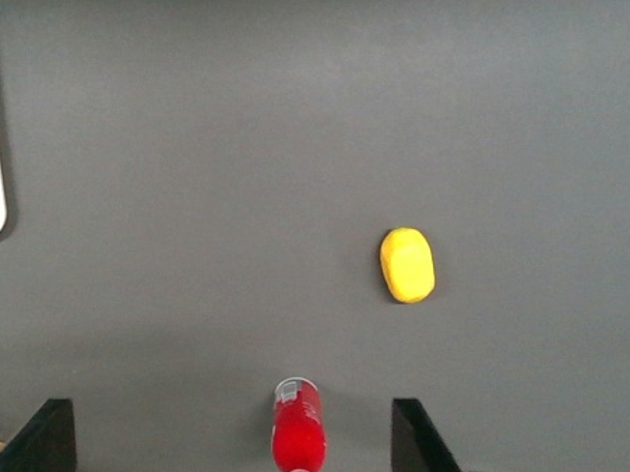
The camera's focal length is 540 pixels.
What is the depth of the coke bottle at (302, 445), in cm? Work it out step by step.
Actual size ≈ 5.2 cm
Endpoints: (271, 445), (327, 445)
Apparent size = 327 - 271 = 56 px
Depth = focal length * actual size / apparent size = 540 * 5.2 / 56 = 50.1 cm
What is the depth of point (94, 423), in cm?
62.8
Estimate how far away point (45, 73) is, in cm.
58.6
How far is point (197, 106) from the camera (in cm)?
58.8
